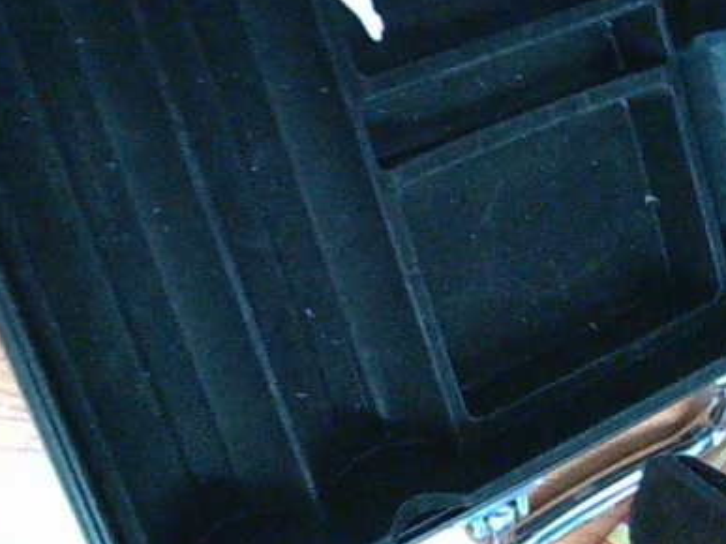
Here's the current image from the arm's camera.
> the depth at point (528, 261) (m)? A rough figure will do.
I'd say 0.23 m.
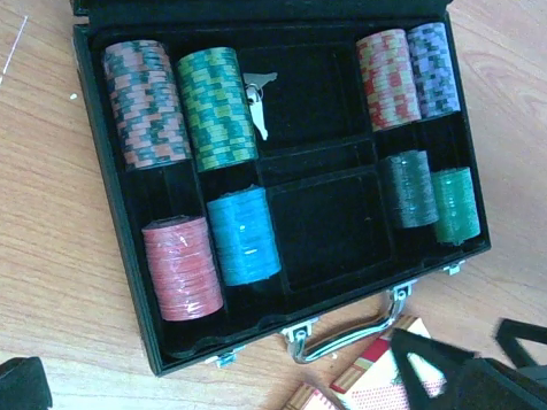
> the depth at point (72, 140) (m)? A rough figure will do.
I'd say 0.27 m.
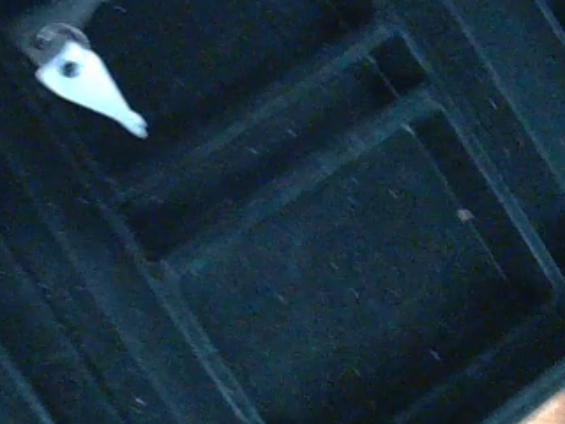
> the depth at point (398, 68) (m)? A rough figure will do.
I'd say 0.22 m.
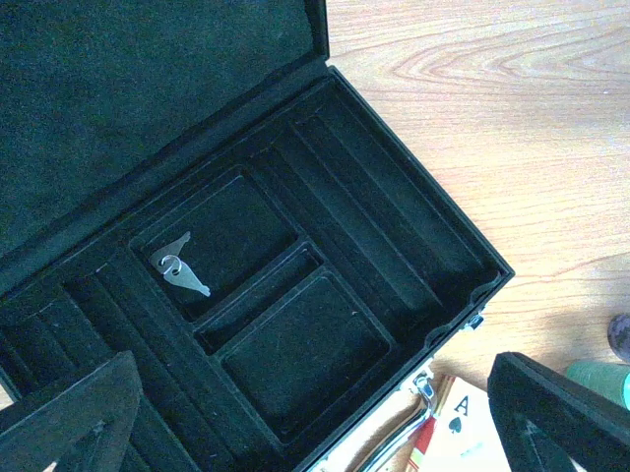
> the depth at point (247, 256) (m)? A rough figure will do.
I'd say 0.28 m.
